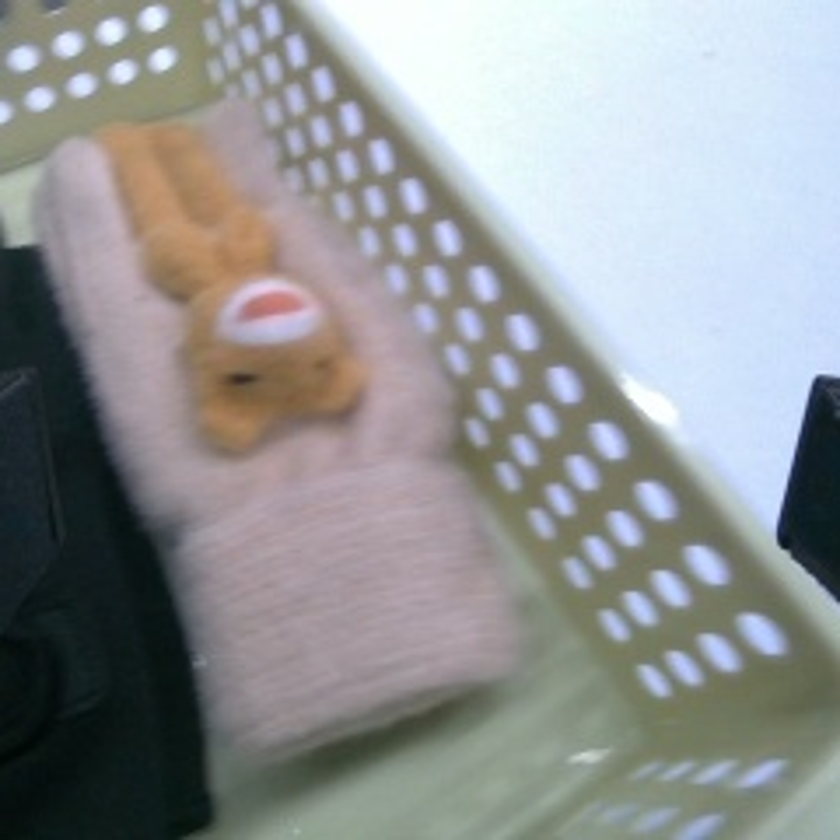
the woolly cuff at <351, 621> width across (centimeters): 6.7
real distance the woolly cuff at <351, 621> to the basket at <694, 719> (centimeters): 8.2
